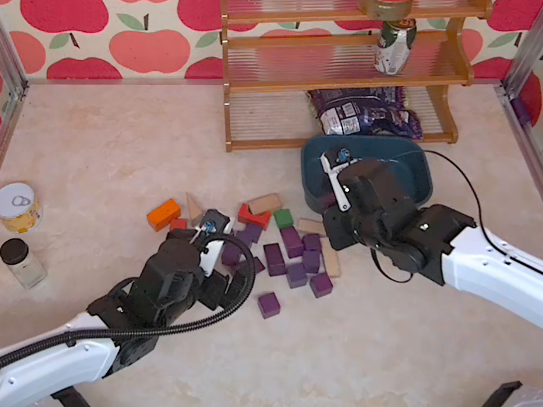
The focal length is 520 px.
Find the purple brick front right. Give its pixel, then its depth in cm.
(321, 284), 89.2 cm
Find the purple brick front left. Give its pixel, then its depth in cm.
(269, 306), 87.1 cm
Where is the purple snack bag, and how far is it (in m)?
(370, 112), 1.066 m
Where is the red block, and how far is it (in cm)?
(263, 219), 98.8 cm
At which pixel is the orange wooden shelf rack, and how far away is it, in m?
(283, 40), 1.168 m
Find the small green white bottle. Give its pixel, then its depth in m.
(396, 38), 0.954 m
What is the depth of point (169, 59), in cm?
123.3
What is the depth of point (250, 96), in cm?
120.6
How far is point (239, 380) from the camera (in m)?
0.82
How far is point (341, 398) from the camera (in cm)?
80.2
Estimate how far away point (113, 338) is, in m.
0.59
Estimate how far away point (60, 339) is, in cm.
54.1
